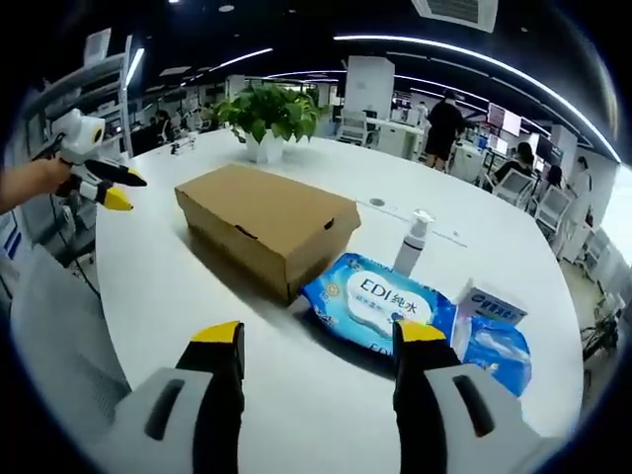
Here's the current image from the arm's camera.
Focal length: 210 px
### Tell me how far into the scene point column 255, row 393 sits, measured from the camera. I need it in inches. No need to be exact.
6

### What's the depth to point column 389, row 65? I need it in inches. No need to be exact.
158

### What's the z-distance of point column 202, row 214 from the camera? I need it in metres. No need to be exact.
0.28

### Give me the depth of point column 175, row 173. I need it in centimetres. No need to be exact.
65

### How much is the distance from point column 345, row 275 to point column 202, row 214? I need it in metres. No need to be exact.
0.22

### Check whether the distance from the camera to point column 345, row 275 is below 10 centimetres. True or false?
False.

